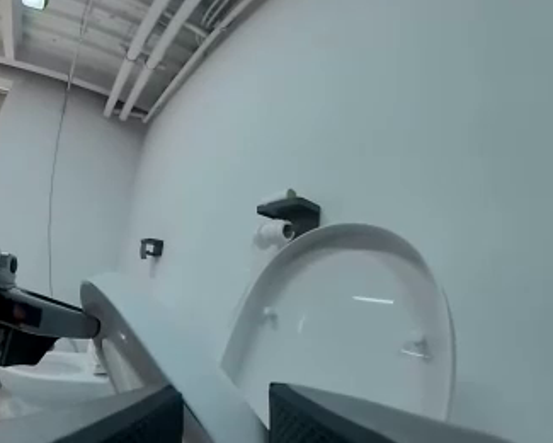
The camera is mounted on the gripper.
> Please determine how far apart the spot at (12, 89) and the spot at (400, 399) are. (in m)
3.41 metres.
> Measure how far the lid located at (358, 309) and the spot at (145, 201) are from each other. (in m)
1.87 metres.
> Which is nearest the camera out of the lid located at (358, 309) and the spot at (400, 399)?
The spot at (400, 399).
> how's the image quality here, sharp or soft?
It's a bit soft and low-res, but the main shapes are still clear.
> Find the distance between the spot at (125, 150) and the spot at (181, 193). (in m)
1.56 metres.
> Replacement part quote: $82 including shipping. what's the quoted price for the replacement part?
The quote is $82.
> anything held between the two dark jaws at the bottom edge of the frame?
No, nothing appears to be gripped between those two jaws.
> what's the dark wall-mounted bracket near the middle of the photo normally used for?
It's normally used to hold a roll of toilet paper.
